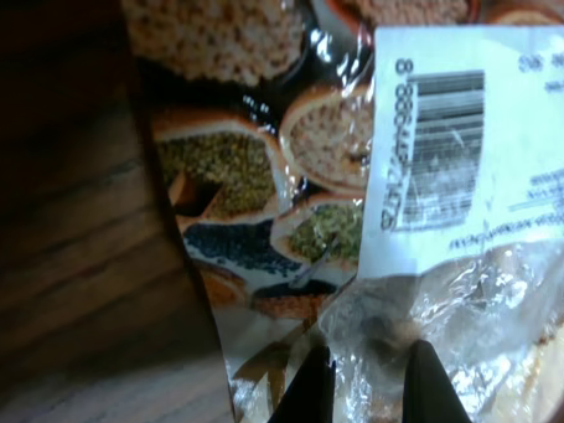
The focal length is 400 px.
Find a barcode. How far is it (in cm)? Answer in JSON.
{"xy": [450, 92], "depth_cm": 7.1}
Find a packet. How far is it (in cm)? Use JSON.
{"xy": [258, 67], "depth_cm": 5.9}
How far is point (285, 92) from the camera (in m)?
0.06
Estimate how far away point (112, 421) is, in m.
0.08
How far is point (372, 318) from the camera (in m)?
0.09
